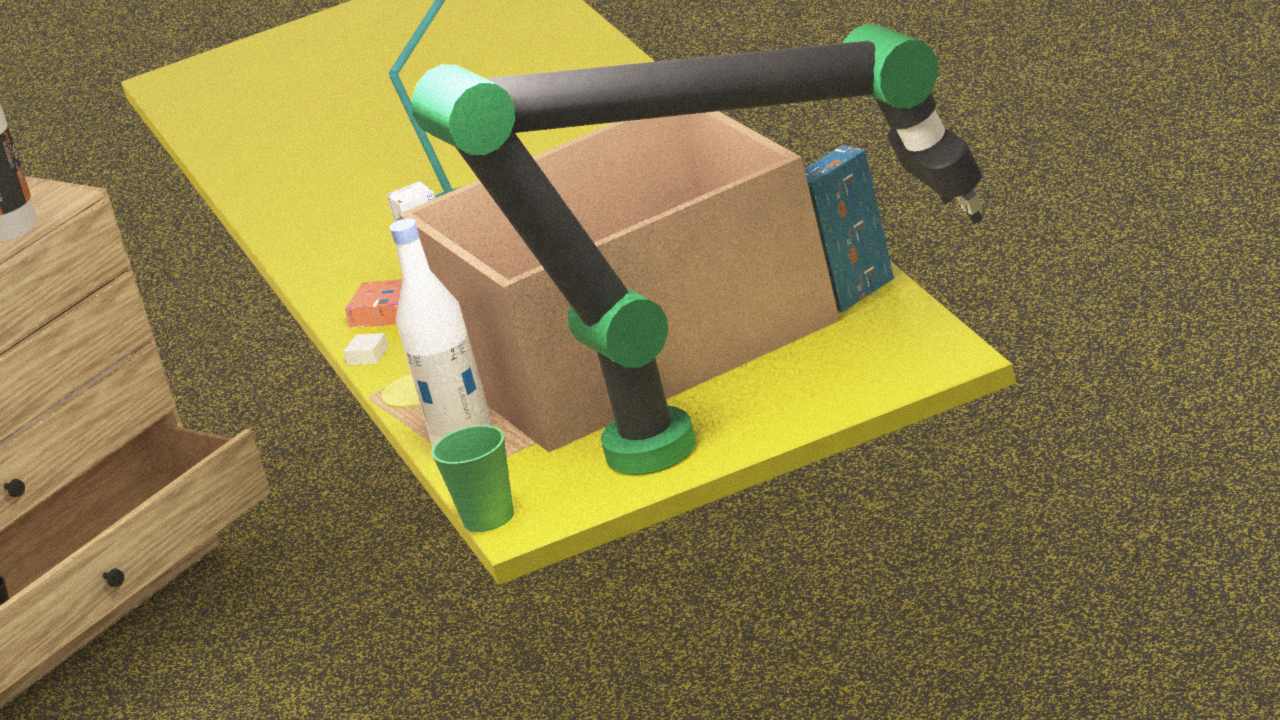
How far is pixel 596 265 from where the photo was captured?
4506mm

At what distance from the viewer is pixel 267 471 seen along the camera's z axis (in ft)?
21.063

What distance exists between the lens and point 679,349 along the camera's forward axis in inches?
186.94

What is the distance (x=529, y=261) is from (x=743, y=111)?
233.9 centimetres

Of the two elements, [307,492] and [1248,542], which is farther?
[307,492]

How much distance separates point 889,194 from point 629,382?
2283 mm

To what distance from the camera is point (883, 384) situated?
4670 millimetres

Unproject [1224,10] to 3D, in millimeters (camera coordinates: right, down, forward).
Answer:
(1036, -619, 7153)

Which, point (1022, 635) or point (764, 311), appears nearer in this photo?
point (764, 311)

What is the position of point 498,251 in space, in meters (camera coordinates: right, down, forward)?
(-0.173, -0.132, 4.930)

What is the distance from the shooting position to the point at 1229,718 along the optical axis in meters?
5.173

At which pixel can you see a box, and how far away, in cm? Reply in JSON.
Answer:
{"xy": [849, 225], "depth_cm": 483.6}

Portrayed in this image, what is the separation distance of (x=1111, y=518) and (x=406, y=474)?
47.21 inches

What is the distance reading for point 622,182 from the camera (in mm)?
4979

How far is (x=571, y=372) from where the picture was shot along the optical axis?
4.691m

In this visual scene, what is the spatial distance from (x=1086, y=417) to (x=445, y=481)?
1654mm

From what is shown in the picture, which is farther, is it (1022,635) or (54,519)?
(54,519)

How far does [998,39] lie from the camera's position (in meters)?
7.270

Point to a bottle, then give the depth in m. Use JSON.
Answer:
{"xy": [436, 343], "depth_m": 4.658}
